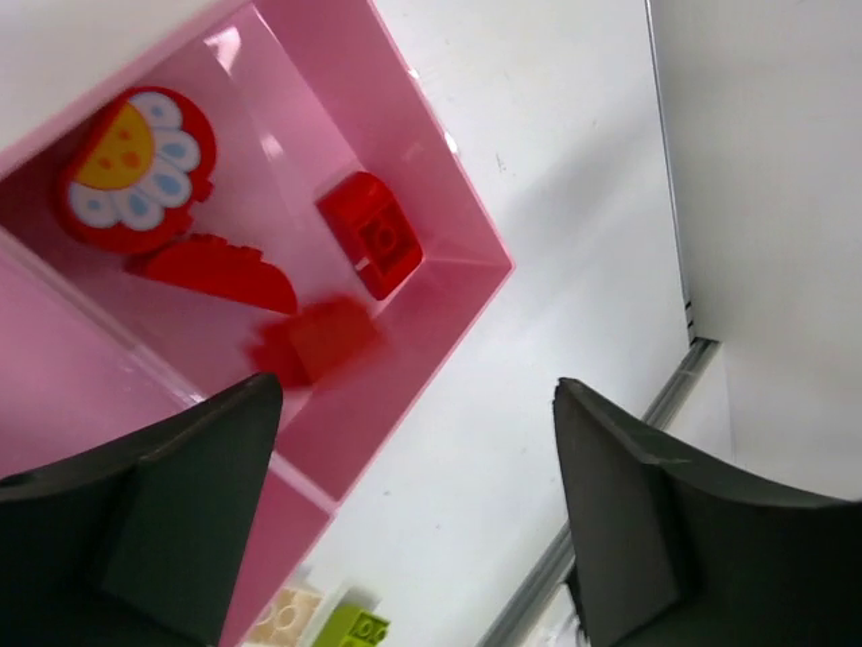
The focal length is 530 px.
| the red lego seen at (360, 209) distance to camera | 26 centimeters |
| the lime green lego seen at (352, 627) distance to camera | 31 centimeters |
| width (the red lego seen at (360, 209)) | 4 centimeters |
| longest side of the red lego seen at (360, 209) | 6 centimeters |
